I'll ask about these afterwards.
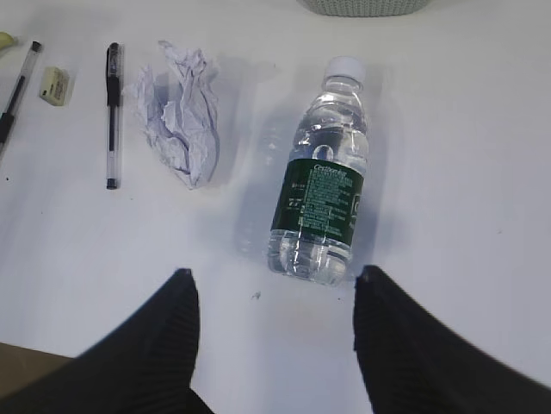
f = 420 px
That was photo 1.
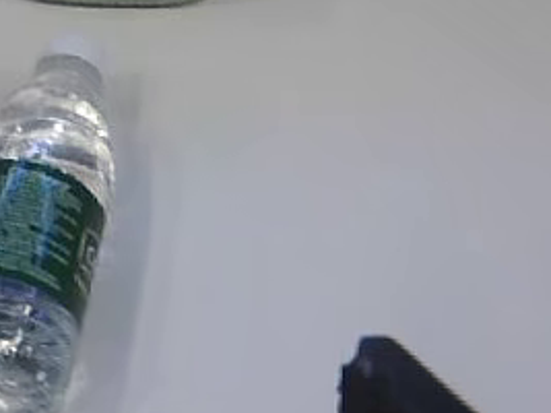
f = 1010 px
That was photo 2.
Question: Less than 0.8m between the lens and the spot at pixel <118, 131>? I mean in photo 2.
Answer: yes

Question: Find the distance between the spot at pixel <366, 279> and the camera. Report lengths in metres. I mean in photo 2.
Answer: 0.429m

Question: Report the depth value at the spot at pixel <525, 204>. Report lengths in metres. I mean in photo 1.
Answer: 0.323m

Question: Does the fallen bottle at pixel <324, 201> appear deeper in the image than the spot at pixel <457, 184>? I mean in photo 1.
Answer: no

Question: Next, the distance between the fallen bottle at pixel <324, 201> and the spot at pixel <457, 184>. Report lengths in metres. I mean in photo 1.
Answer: 0.119m

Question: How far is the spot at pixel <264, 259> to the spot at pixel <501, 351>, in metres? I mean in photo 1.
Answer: 0.185m

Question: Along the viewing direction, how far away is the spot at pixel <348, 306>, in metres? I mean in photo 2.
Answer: 0.420m

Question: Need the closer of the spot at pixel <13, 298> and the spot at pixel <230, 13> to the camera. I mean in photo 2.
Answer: the spot at pixel <13, 298>

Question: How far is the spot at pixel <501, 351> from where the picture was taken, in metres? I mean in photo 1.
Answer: 0.301m

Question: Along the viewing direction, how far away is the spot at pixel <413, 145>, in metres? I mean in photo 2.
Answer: 0.478m

